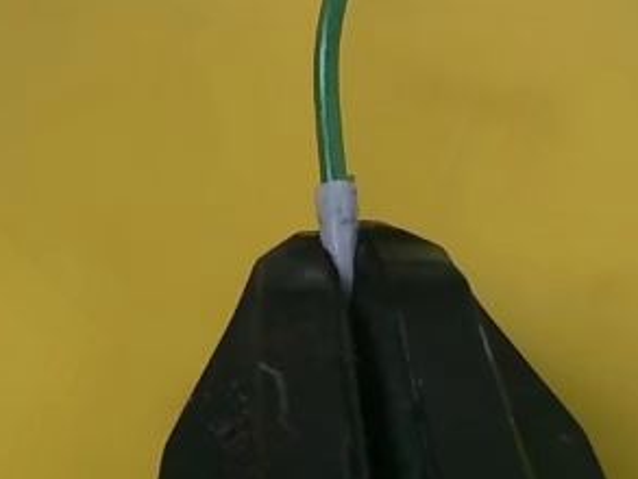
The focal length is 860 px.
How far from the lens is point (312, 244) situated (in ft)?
0.299

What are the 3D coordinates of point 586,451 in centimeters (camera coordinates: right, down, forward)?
(2.1, 1.6, 6.9)

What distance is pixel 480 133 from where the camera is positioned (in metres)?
0.128

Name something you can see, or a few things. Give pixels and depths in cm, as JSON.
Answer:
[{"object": "green candle", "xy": [332, 59], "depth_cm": 10.9}]

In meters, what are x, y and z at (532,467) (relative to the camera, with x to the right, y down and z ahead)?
(0.016, 0.017, 0.066)

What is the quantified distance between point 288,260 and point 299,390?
20 mm

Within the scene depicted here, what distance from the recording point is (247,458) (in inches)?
2.56

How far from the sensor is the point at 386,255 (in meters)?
0.085

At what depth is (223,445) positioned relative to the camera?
67mm

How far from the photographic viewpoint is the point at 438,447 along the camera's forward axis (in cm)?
6.5

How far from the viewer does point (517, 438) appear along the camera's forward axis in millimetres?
68

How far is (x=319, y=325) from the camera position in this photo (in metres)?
0.076
